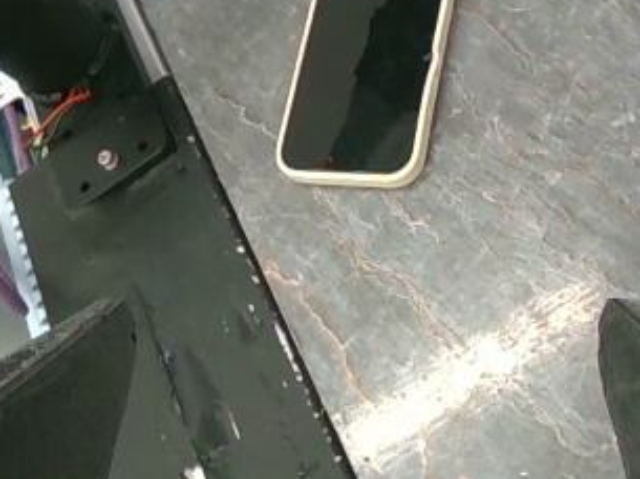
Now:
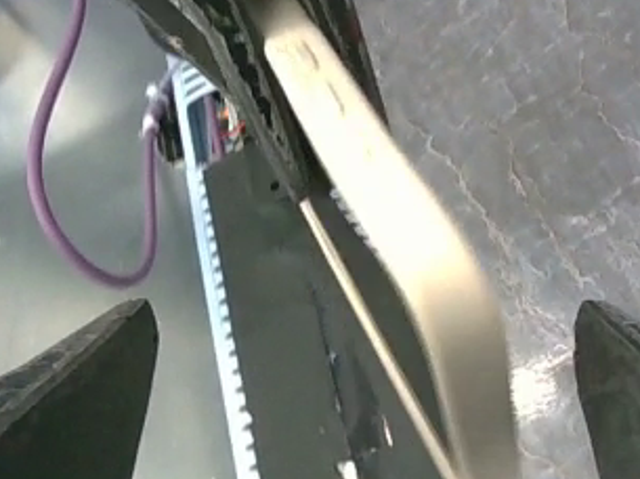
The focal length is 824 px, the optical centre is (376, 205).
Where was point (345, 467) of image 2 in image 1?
[192, 472]
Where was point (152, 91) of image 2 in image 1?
out of view
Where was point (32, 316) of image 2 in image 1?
out of view
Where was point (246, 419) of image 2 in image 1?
hidden
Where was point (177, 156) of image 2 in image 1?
out of view
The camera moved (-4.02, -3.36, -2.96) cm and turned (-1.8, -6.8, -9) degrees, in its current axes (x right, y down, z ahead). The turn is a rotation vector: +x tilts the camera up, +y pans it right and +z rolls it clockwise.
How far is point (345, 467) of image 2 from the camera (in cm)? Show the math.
In image 1: (192, 472)
Lens distortion: small
Corrected for the turn = (192, 472) rotated by (1.8, 6.8, 9) degrees = (257, 415)
Parallax in x = 257 - 345 = -88 px
Pixels from centre = 257 - 376 = -119 px
Depth = (focal length * move right - pixels from centre * move ahead) / parallax = (824 * (-4.02) - (-119) * (-2.96)) / (-88) = (-3312.48 - 352.24) / (-88) = -3664.72 / (-88) = 41.6 cm
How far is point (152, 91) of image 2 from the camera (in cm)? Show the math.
In image 1: out of view, so can't triangulate
Estimated depth: about 57.2 cm
